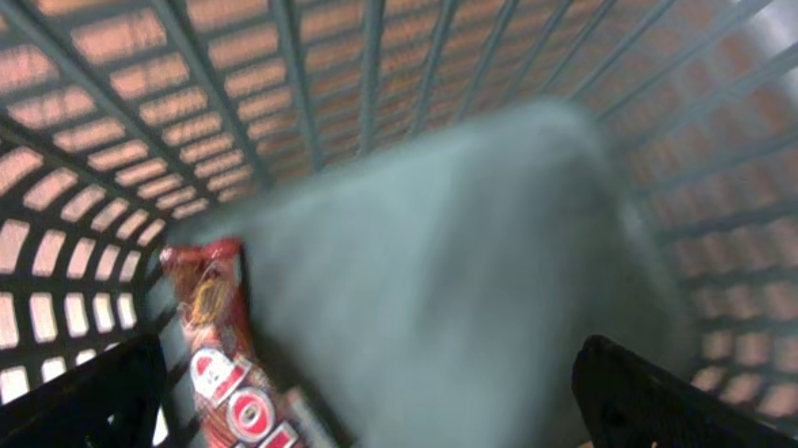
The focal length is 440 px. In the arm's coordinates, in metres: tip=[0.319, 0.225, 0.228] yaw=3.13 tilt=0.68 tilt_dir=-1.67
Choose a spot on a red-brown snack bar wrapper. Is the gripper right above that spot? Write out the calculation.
Red-brown snack bar wrapper: at (247, 414)
Going straight down, the gripper lands at: (340, 322)
Error right in the image ≈ -0.054 m
Error up in the image ≈ -0.054 m
Image right, in the arm's axes = (cos(yaw), sin(yaw)) = (cos(3.13), sin(3.13)) = (-1.000, 0.012)
Image up, in the arm's axes = (-sin(yaw), cos(yaw)) = (-0.012, -1.000)
Move = error right · image right + error up · image up = -0.054 · (-1.000, 0.012) + (-0.054) · (-0.012, -1.000) = (0.055, 0.053) m
Goal = tip + move = (0.319, 0.225) + (0.055, 0.053) = (0.374, 0.278) m
Distance to move = √(0.055² + 0.053²) = 0.076 m
Lined up (within 0.02 m)? 0.076 ≥ 0.02, so no
